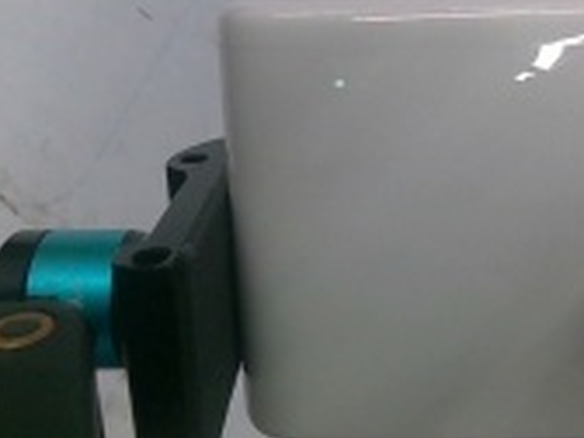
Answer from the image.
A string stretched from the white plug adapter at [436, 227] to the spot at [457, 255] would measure 0.4 cm.
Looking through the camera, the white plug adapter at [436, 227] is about 8.6 cm away.
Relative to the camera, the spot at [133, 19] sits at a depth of 26.6 cm.
